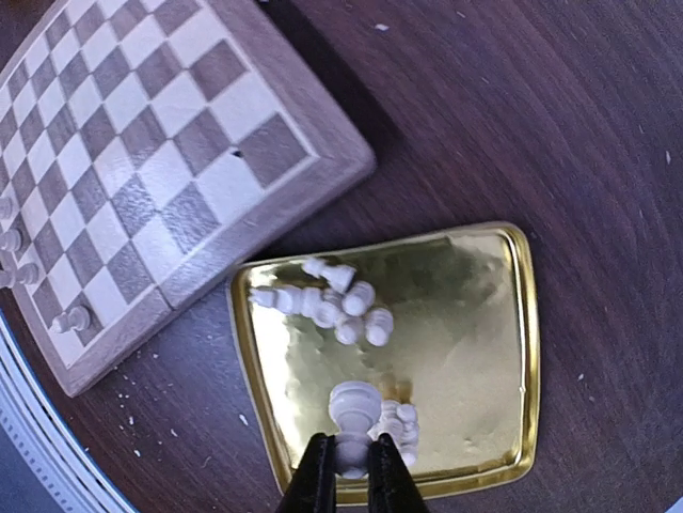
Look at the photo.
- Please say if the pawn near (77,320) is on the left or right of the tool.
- Left
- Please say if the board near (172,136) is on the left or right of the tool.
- Left
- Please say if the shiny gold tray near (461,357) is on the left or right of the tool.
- Right
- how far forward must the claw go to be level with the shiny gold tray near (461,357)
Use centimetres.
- 10.3 centimetres
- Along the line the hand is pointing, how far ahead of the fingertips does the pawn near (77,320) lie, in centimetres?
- 9.5 centimetres
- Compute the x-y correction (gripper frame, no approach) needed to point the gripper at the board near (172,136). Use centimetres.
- Left 10.2 centimetres, up 7.5 centimetres
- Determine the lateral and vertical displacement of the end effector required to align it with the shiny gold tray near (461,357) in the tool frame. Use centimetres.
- Right 6.8 centimetres, down 5.4 centimetres
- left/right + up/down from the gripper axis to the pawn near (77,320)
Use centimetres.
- Left 18.1 centimetres, down 3.0 centimetres
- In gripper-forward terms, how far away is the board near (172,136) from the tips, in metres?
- 0.132 metres
